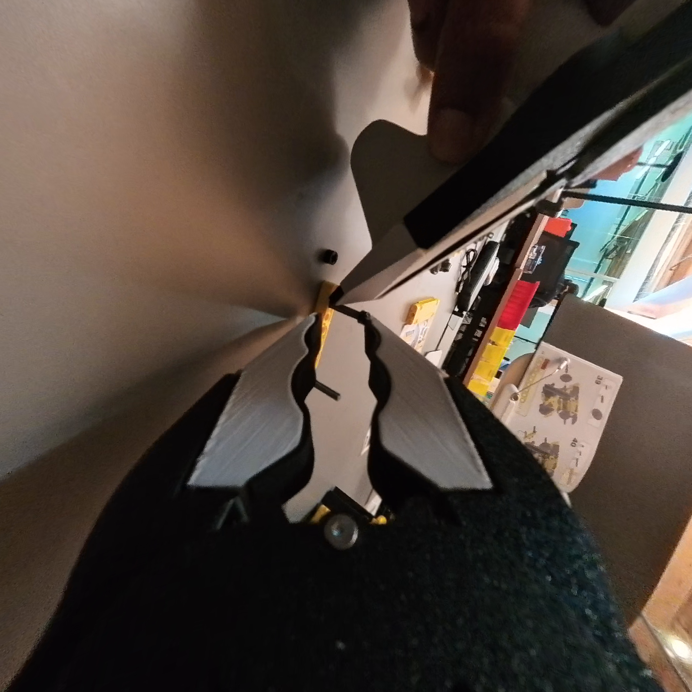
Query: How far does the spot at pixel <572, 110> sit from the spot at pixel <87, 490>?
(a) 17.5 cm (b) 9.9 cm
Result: a
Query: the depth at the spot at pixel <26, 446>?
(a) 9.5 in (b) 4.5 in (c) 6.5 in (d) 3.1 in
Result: d
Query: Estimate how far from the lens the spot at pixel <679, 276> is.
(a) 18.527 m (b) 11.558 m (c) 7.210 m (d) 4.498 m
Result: d
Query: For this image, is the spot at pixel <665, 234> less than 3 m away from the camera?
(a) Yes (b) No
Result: b
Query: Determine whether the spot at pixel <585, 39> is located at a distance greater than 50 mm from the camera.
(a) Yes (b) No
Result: a
